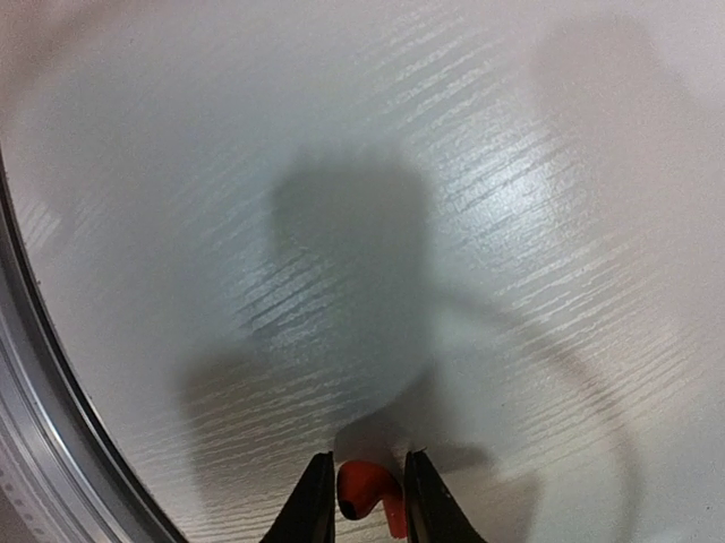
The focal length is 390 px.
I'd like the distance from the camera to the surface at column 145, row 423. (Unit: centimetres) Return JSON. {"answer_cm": 11.0}
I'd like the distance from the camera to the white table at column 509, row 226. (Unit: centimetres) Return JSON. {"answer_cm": 8.3}
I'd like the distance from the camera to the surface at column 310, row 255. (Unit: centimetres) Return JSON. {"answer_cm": 9.1}
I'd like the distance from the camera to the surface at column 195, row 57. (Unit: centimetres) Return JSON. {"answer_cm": 9.0}
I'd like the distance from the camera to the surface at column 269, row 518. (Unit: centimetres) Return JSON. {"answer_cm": 10.7}
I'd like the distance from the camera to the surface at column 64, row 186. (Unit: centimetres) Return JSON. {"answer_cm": 10.3}
